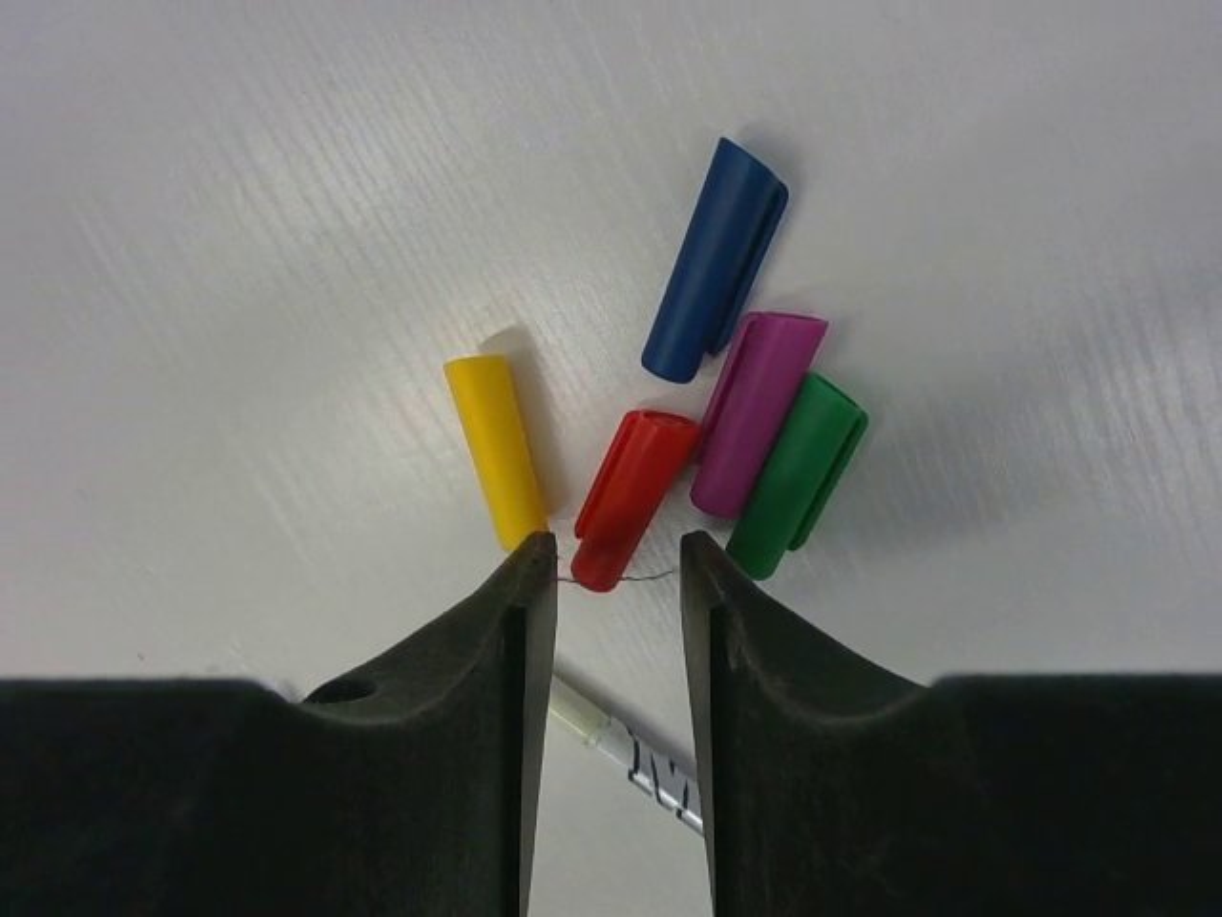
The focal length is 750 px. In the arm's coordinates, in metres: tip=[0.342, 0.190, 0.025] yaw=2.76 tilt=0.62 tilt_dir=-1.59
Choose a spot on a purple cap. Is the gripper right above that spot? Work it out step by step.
Purple cap: pixel (774, 348)
Spot straight below the gripper: (625, 536)
Offset right in the image: about 0.028 m
Offset up in the image: about 0.040 m
Image right, in the arm's axes = (cos(yaw), sin(yaw)) = (cos(2.76), sin(2.76)) = (-0.928, 0.372)
Image up, in the arm's axes = (-sin(yaw), cos(yaw)) = (-0.372, -0.928)
Move = offset right * image right + offset up * image up = 0.028 * (-0.928, 0.372) + 0.040 * (-0.372, -0.928) = (-0.041, -0.027) m
New position = tip + move = (0.342, 0.190) + (-0.041, -0.027) = (0.301, 0.163) m
Length of the move = sqrt((-0.041)^2 + (-0.027)^2) = 0.049 m
Lined up (within 0.02 m)? 0.049 >= 0.02, so no
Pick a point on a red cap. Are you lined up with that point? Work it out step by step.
Red cap: pixel (652, 449)
Spot straight below the gripper: (625, 536)
Offset right in the image: about 0.005 m
Offset up in the image: about 0.019 m
Image right, in the arm's axes = (cos(yaw), sin(yaw)) = (cos(2.76), sin(2.76)) = (-0.928, 0.372)
Image up, in the arm's axes = (-sin(yaw), cos(yaw)) = (-0.372, -0.928)
Move = offset right * image right + offset up * image up = 0.005 * (-0.928, 0.372) + 0.019 * (-0.372, -0.928) = (-0.012, -0.016) m
New position = tip + move = (0.342, 0.190) + (-0.012, -0.016) = (0.330, 0.174) m
Length of the move = sqrt((-0.012)^2 + (-0.016)^2) = 0.02000 m
Lined up (within 0.02 m)? 0.02000 >= 0.02, so no
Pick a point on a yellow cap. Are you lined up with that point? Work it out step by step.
Yellow cap: pixel (482, 386)
Spot straight below the gripper: (625, 536)
Offset right in the image: about -0.027 m
Offset up in the image: about 0.032 m
Image right, in the arm's axes = (cos(yaw), sin(yaw)) = (cos(2.76), sin(2.76)) = (-0.928, 0.372)
Image up, in the arm's axes = (-sin(yaw), cos(yaw)) = (-0.372, -0.928)
Move = offset right * image right + offset up * image up = -0.027 * (-0.928, 0.372) + 0.032 * (-0.372, -0.928) = (0.013, -0.040) m
New position = tip + move = (0.342, 0.190) + (0.013, -0.040) = (0.355, 0.150) m
Length of the move = sqrt(0.013^2 + (-0.040)^2) = 0.042 m
Lined up (within 0.02 m)? 0.042 >= 0.02, so no
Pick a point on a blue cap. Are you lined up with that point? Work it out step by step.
Blue cap: pixel (745, 199)
Spot straight below the gripper: (625, 536)
Offset right in the image: about 0.022 m
Offset up in the image: about 0.066 m
Image right, in the arm's axes = (cos(yaw), sin(yaw)) = (cos(2.76), sin(2.76)) = (-0.928, 0.372)
Image up, in the arm's axes = (-sin(yaw), cos(yaw)) = (-0.372, -0.928)
Move = offset right * image right + offset up * image up = 0.022 * (-0.928, 0.372) + 0.066 * (-0.372, -0.928) = (-0.045, -0.053) m
New position = tip + move = (0.342, 0.190) + (-0.045, -0.053) = (0.297, 0.137) m
Length of the move = sqrt((-0.045)^2 + (-0.053)^2) = 0.070 m
Lined up (within 0.02 m)? 0.070 >= 0.02, so no
